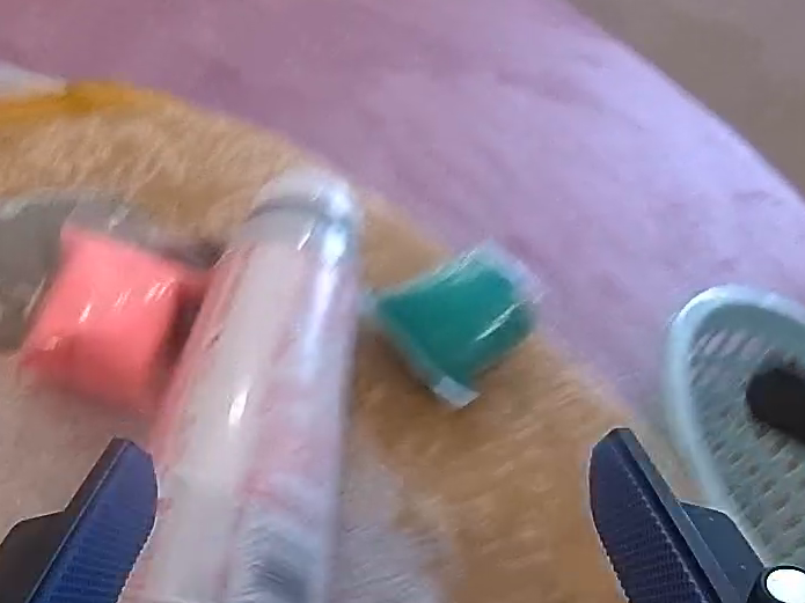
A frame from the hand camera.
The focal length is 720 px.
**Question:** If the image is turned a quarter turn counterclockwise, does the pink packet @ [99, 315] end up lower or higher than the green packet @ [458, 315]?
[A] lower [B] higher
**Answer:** [A] lower

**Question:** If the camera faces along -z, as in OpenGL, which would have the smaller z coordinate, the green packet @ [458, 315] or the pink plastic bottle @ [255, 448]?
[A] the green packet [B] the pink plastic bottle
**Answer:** [A] the green packet

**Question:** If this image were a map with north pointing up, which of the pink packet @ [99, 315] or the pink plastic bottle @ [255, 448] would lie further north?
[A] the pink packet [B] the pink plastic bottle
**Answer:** [A] the pink packet

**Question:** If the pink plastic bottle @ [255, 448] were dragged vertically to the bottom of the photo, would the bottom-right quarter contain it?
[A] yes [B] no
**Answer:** [B] no

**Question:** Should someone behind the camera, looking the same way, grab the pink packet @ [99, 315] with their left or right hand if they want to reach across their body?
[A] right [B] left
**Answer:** [A] right

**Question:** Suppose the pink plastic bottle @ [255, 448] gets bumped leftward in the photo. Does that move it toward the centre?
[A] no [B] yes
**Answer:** [A] no

